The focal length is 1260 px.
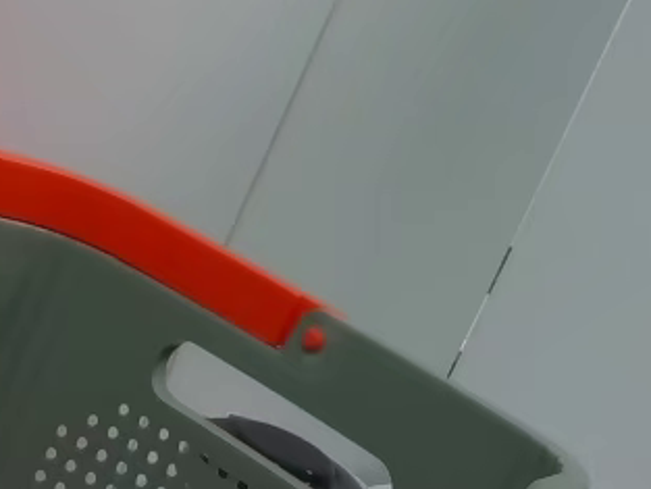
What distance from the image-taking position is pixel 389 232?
33.23 inches

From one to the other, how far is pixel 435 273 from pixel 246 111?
308 millimetres

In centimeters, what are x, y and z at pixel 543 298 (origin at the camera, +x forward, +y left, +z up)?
(100.1, -17.4, -4.3)

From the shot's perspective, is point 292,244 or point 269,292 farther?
point 292,244

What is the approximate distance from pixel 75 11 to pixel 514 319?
56.3 cm

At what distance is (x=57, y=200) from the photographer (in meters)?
0.51

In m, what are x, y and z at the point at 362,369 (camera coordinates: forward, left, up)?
(0.466, -0.014, -0.046)

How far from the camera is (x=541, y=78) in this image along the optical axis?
93.2 centimetres

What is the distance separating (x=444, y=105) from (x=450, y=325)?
22.5 centimetres

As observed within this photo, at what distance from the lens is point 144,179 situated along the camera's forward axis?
0.62 meters

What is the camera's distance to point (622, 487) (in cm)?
95.4

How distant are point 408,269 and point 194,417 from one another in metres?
0.41

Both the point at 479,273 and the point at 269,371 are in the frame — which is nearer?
the point at 269,371

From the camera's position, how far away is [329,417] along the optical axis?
0.47 metres

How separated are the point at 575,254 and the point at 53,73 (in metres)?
0.55

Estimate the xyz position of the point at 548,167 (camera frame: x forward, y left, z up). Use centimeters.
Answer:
(100.2, -17.7, 6.2)

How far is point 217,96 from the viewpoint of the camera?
636 mm

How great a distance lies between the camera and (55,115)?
553 millimetres

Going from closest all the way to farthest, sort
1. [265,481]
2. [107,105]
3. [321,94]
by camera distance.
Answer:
[265,481] < [107,105] < [321,94]

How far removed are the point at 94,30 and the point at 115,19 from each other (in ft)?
0.04

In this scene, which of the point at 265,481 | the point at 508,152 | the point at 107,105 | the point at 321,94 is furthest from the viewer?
the point at 508,152

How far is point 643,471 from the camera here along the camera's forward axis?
946mm
